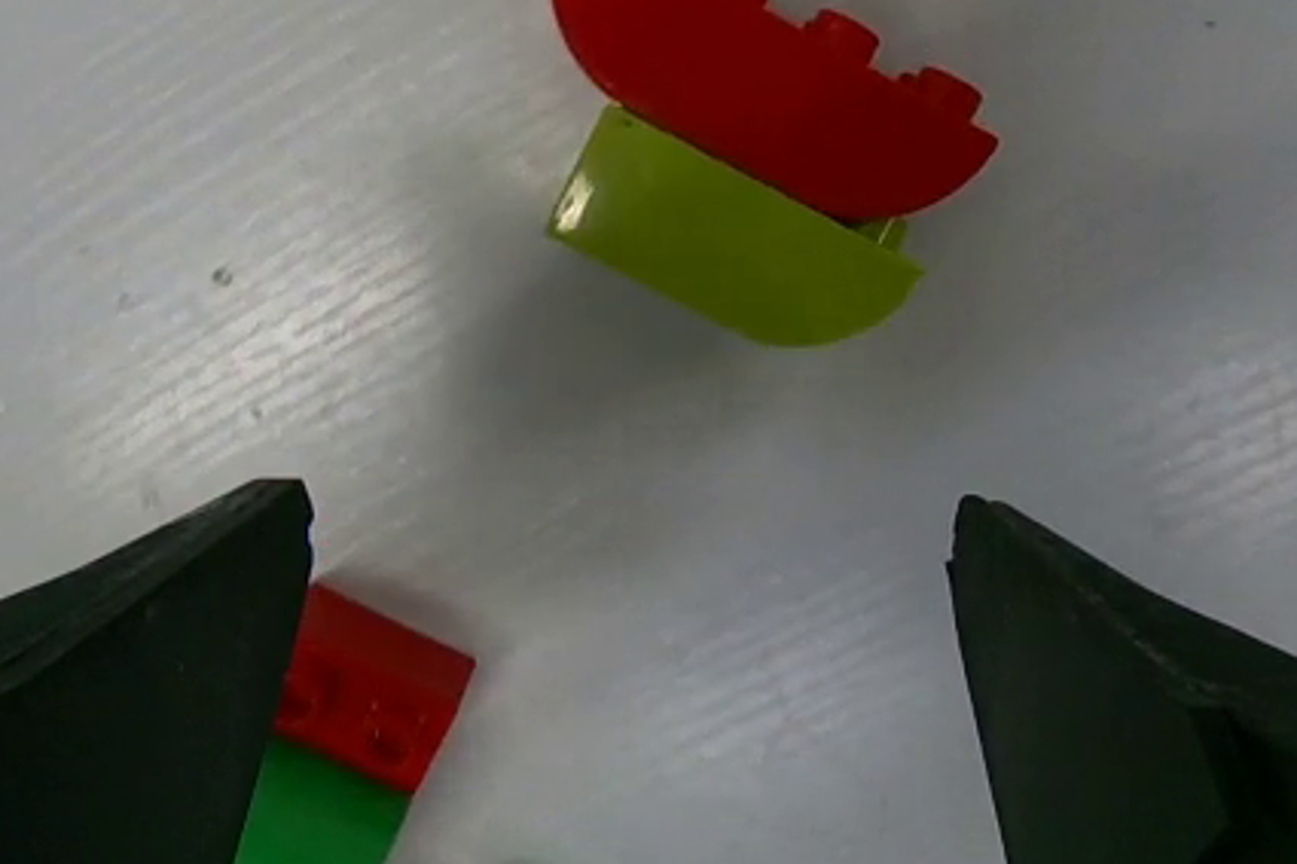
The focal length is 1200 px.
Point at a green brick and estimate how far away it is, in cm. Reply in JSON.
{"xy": [321, 825], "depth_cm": 17.9}
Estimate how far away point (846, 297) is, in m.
0.160
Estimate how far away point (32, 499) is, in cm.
19.9
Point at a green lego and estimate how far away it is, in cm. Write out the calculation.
Pixel: (654, 209)
Edge pixels: (571, 176), (893, 307)
Size in the image = sqrt((893 - 571)**2 + (307 - 176)**2) = 348 px
Physical size ~ 4.6 cm
Depth = focal length * physical size / size in the image = 1200 * 4.6 / 348 = 15.9 cm
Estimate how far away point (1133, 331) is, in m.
0.191
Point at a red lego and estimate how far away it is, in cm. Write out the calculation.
Pixel: (682, 41)
Edge pixels: (711, 153), (782, 21)
Size in the image = sqrt((782 - 711)**2 + (153 - 21)**2) = 150 px
Physical size ~ 1.9 cm
Depth = focal length * physical size / size in the image = 1200 * 1.9 / 150 = 15.2 cm
